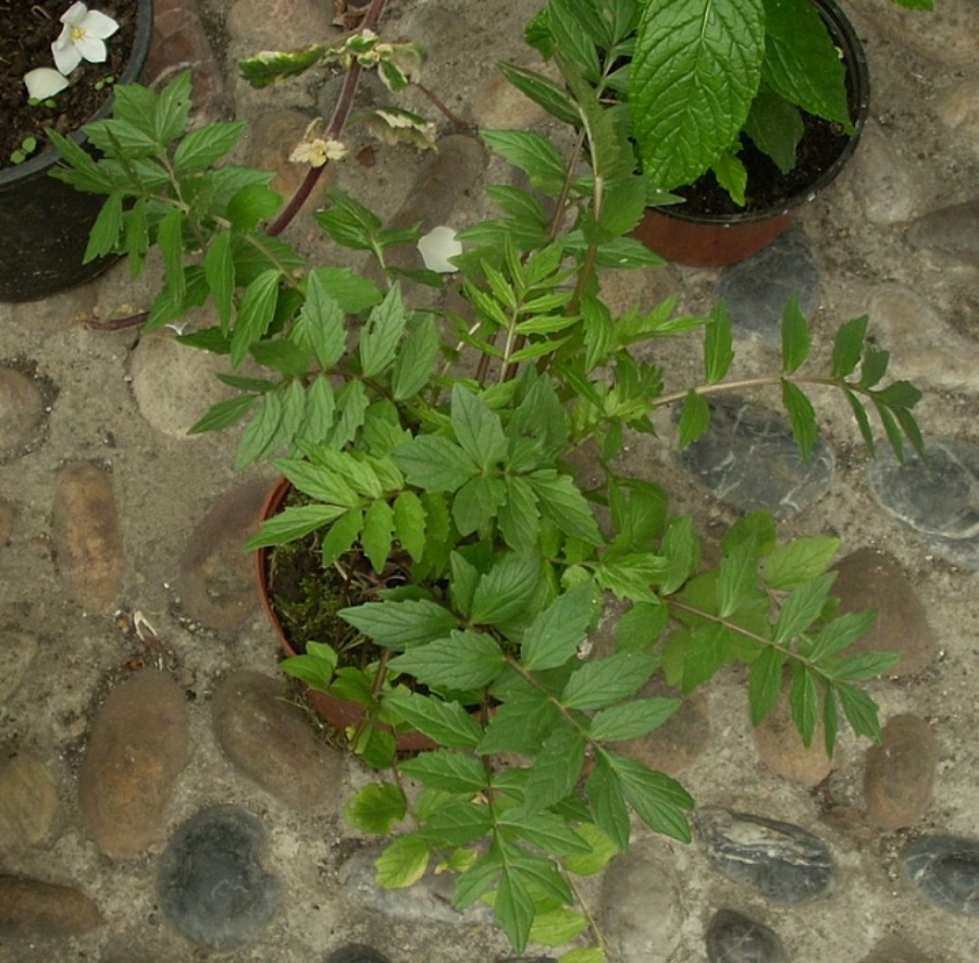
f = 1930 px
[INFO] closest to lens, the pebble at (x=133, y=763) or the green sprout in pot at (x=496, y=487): the green sprout in pot
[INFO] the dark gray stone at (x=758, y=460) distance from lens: 1092 mm
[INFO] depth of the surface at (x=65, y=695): 1083 mm
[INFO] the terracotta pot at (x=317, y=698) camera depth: 1024 mm
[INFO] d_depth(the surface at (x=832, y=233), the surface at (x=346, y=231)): 244 mm
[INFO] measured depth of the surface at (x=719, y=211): 1063 mm
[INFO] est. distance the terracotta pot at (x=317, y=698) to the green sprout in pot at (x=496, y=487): 263 mm
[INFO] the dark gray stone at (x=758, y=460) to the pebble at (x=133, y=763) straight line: 387 mm
